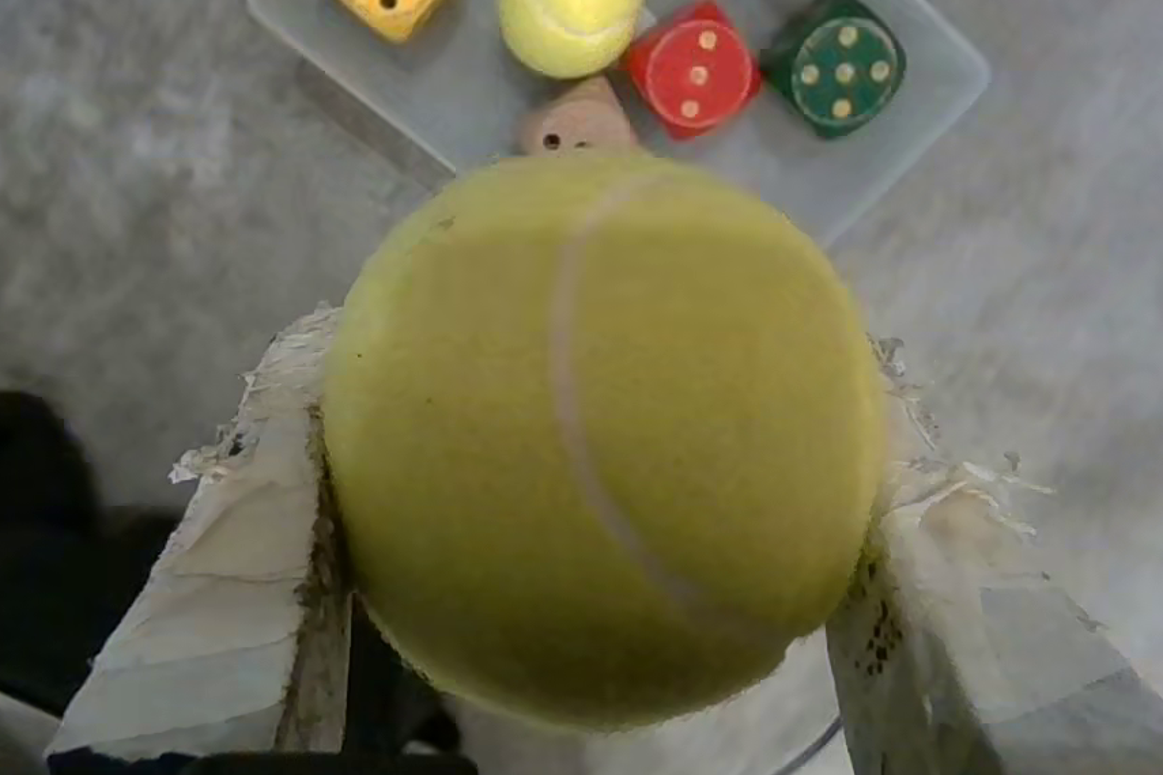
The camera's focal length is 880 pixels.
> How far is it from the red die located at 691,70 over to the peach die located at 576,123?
54 mm.
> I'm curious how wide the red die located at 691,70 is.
47 mm.
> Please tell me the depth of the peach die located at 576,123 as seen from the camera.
389 mm.
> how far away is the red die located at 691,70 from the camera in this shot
379 mm.
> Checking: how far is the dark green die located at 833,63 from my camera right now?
376 mm.
